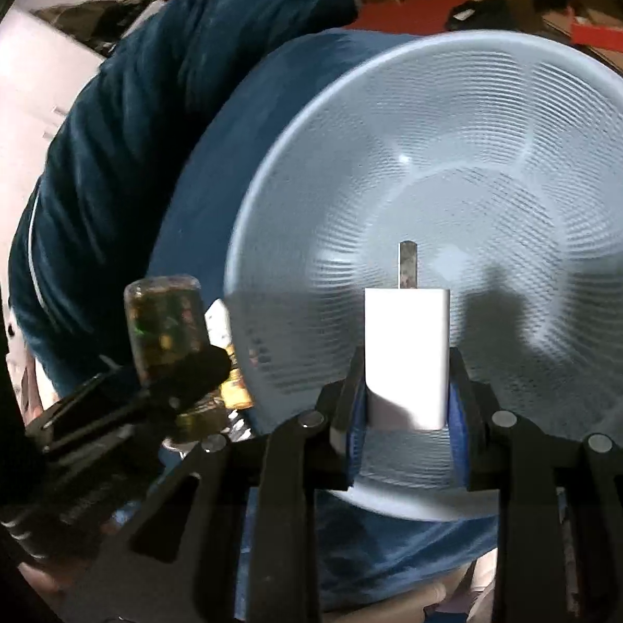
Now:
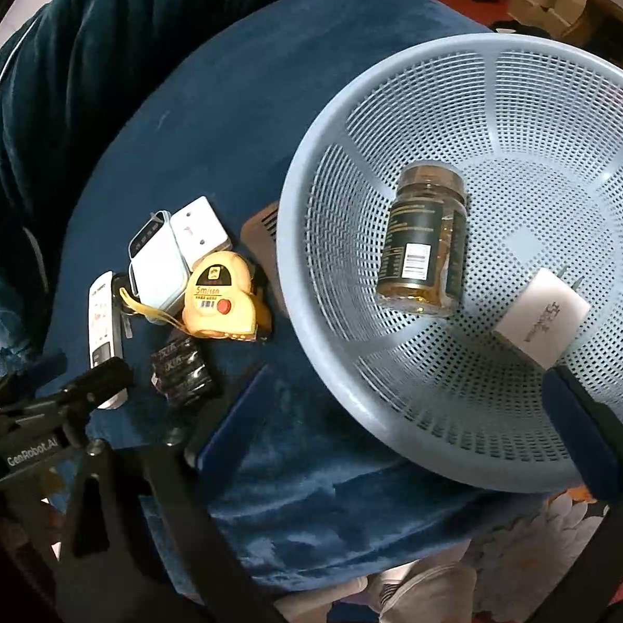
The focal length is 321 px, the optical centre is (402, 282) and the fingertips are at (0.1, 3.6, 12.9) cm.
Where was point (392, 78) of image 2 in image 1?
[280, 164]
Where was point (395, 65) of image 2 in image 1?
[278, 153]
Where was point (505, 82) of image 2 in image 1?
[384, 108]
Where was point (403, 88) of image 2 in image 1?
[296, 166]
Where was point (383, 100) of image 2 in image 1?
[284, 187]
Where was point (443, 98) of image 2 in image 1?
[337, 153]
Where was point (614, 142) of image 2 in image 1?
[515, 107]
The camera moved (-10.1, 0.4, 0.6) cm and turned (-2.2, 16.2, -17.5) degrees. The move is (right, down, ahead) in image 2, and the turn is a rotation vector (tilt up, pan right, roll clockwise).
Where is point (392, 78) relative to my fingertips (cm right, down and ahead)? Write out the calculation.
Match in image 1: (280, 164)
Lens distortion: large, but it mostly cancels out here
With the camera's turn undone = (280, 164) rotated by (2.2, -16.2, 17.5) degrees = (212, 79)
Shift in x = 212 - 392 = -180 px
Pixels from centre = 212 - 402 = -190 px
Depth = (focal length * move right - pixels from centre * move ahead) / shift = (321 * (-10.1) - (-190) * 0.6) / (-180) = (-3242.1 - (-114)) / (-180) = -3128.1 / (-180) = 17.4 cm
Right of the camera ≈ -0.7 cm
Down from the camera ≈ -13.0 cm
From the fingertips = (right, down, depth) - fingertips = (-0.7, -13.0, 17.4) - (0.1, 3.6, 12.9) = (-0.8, -16.6, 4.5) cm
Would the fingertips close on that exact spot? no
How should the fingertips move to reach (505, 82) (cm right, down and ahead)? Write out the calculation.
Match in image 1: (384, 108)
Lens distortion: too large to triangulate
Depth ≈ 18.5 cm
Right of the camera ≈ 7.2 cm
Down from the camera ≈ -14.1 cm
From the fingertips = (right, down, depth) - fingertips = (7.2, -14.1, 18.5) - (0.1, 3.6, 12.9) = (7.1, -17.7, 5.6) cm
Would the fingertips close on that exact spot? no
